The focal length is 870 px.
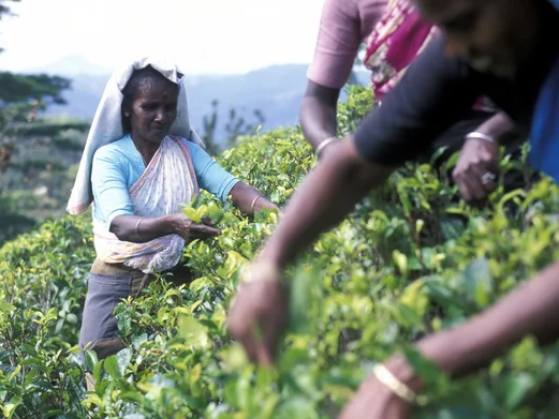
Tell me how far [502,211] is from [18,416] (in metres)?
2.40

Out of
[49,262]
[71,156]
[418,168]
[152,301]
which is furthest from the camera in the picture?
[71,156]

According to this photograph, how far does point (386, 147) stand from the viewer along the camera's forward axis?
1699 mm

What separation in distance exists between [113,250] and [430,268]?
2.33 metres

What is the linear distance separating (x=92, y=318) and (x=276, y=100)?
64802 mm

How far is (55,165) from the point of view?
2948cm

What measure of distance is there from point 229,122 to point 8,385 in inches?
1138

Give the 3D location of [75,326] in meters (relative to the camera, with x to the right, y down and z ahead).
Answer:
(-1.25, 0.72, 5.30)

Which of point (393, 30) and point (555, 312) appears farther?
point (393, 30)

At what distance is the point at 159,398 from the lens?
2.10m

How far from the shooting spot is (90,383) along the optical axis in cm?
372

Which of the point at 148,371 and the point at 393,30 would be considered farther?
the point at 148,371

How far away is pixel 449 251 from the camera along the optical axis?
1.79 metres

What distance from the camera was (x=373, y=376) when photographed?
1.34 metres

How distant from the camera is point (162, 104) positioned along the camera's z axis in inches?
154

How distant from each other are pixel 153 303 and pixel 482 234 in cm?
207

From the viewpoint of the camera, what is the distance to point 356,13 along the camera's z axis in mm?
2732

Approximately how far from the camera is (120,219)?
3.59m

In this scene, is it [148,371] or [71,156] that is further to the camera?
[71,156]

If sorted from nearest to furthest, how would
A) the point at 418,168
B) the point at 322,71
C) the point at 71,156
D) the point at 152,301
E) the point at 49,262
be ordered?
the point at 418,168
the point at 322,71
the point at 152,301
the point at 49,262
the point at 71,156

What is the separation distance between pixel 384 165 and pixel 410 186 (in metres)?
0.40

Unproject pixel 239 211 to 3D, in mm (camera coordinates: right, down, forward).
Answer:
(-170, 9, 3704)

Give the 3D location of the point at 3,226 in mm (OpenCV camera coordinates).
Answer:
(-9259, 576, 29063)
